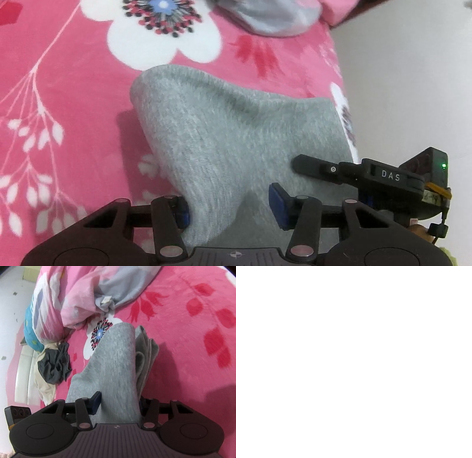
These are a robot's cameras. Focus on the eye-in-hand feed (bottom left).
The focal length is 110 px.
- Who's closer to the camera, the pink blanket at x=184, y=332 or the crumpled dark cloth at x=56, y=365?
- the pink blanket
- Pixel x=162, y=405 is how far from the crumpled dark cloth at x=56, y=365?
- 65.7 centimeters
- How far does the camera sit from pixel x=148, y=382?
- 23.9 centimeters
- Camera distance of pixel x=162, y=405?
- 8.3 centimeters
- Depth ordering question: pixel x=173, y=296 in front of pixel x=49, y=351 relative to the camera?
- yep
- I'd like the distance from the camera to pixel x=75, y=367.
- 52.7 centimeters
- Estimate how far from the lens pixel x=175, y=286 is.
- 19.6 centimeters
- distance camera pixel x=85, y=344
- 47.9 centimeters
